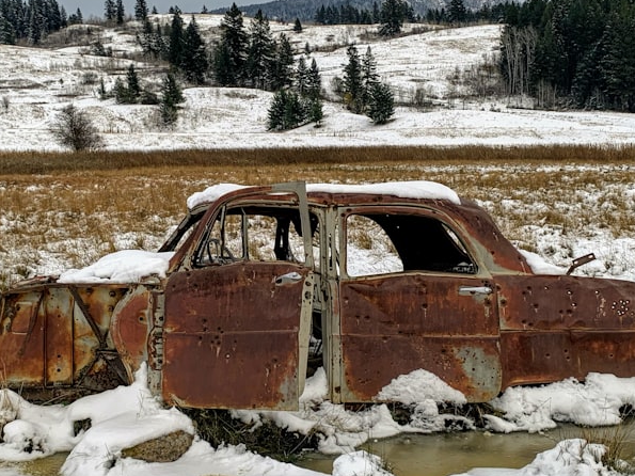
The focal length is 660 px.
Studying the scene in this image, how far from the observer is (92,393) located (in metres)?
4.56

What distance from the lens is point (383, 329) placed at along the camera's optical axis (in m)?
4.31

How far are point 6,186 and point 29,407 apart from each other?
17.6m

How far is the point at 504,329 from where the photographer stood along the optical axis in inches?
174

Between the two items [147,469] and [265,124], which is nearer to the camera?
[147,469]

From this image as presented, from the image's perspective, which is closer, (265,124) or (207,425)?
(207,425)

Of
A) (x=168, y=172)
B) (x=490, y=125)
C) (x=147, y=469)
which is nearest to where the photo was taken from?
(x=147, y=469)

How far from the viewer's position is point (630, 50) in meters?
79.4

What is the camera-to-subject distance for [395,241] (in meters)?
6.09

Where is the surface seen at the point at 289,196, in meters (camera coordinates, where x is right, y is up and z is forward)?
(-0.19, 0.28, 4.47)

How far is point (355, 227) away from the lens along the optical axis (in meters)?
12.2

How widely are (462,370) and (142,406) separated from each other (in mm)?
2089

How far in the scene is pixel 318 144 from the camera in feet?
171

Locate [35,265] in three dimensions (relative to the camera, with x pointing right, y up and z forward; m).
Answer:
(-4.05, -0.39, 9.39)

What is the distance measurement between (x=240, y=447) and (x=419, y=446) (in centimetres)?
115

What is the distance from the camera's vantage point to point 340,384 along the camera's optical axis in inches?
167

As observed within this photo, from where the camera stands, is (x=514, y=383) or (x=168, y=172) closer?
(x=514, y=383)

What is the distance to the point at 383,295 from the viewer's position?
434 cm

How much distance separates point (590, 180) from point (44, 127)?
57910mm

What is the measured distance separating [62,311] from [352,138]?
54452mm

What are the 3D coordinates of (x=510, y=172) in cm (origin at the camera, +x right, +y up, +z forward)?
(646, 220, 2200)

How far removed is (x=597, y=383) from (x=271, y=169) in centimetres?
2369

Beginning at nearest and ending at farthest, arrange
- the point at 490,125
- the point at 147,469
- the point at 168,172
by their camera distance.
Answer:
the point at 147,469
the point at 168,172
the point at 490,125
